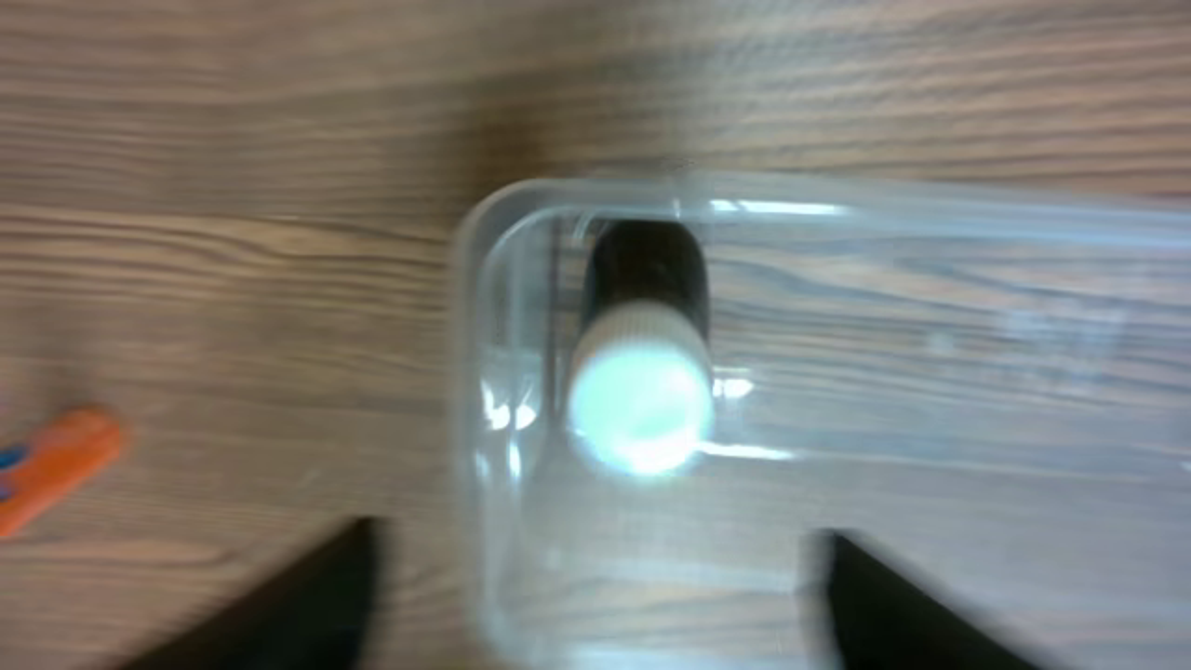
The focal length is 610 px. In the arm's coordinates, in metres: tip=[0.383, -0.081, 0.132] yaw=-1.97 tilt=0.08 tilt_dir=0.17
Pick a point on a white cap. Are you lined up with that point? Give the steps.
White cap: pixel (639, 389)
Going straight down, the gripper lands at: (599, 457)
Offset right in the picture ≈ 0.007 m
Offset up in the picture ≈ 0.016 m
Picture right, in the arm's axes = (cos(yaw), sin(yaw)) = (cos(-1.97), sin(-1.97)) = (-0.389, -0.921)
Picture up, in the arm's axes = (-sin(yaw), cos(yaw)) = (0.921, -0.389)
Move = offset right * picture right + offset up * picture up = 0.007 * (-0.389, -0.921) + 0.016 * (0.921, -0.389) = (0.012, -0.013) m
New position = tip + move = (0.383, -0.081) + (0.012, -0.013) = (0.395, -0.094) m
Length of the move = sqrt(0.012^2 + (-0.013)^2) = 0.018 m
Lined up (within 0.02 m)? 0.018 < 0.02, so yes
